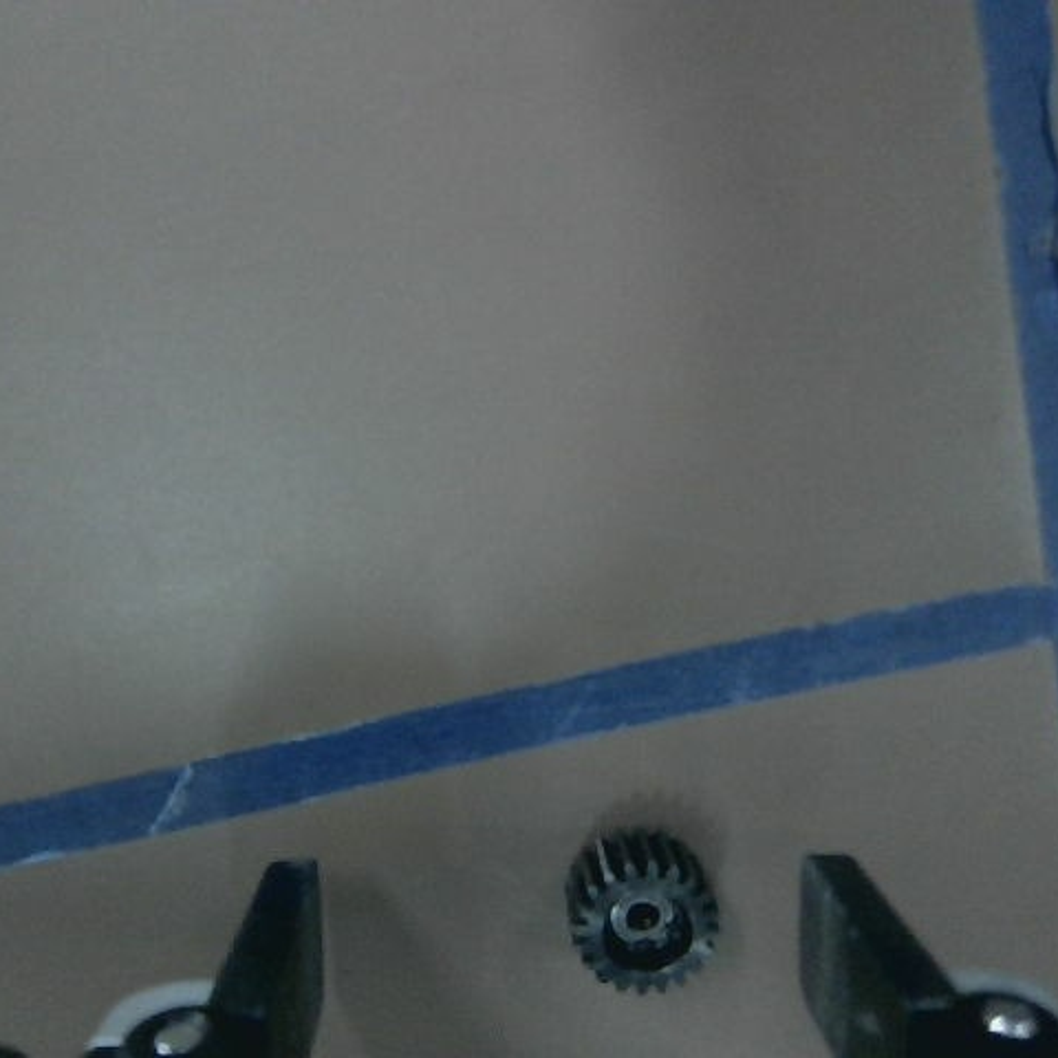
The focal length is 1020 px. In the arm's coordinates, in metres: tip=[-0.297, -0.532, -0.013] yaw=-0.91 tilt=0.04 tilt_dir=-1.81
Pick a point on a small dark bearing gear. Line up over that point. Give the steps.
Small dark bearing gear: at (642, 913)
Going straight down, the gripper lands at: (556, 899)
Error right in the picture ≈ 0.013 m
Error up in the picture ≈ -0.001 m
Picture right, in the arm's axes = (cos(yaw), sin(yaw)) = (cos(-0.91), sin(-0.91)) = (0.614, -0.790)
Picture up, in the arm's axes = (-sin(yaw), cos(yaw)) = (0.790, 0.614)
Move = error right * picture right + error up * picture up = 0.013 * (0.614, -0.790) + (-0.001) * (0.790, 0.614) = (0.007, -0.011) m
Target = tip + move = (-0.297, -0.532) + (0.007, -0.011) = (-0.290, -0.543) m
Length of the move = sqrt(0.007^2 + (-0.011)^2) = 0.013 m
Lined up already (within 0.02 m)? 0.013 < 0.02, so yes
